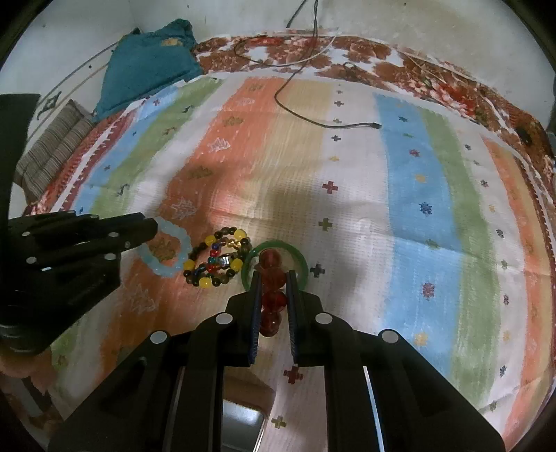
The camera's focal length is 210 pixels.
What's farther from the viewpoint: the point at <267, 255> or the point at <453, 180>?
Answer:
the point at <453, 180>
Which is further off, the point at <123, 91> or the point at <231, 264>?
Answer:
the point at <123, 91>
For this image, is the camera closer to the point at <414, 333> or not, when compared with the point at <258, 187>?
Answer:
yes
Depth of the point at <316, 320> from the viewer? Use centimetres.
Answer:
7.4 cm
